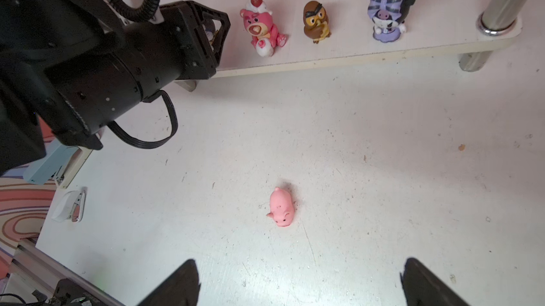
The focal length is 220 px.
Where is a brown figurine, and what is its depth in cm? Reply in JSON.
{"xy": [315, 21], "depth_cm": 25.5}
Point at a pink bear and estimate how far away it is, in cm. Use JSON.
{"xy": [260, 26], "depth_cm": 27.1}
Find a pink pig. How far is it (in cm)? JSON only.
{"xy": [281, 208], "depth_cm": 29.3}
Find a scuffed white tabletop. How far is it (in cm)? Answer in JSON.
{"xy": [436, 173], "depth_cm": 26.4}
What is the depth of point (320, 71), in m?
0.352
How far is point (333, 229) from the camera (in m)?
0.289
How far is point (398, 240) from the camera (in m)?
0.261
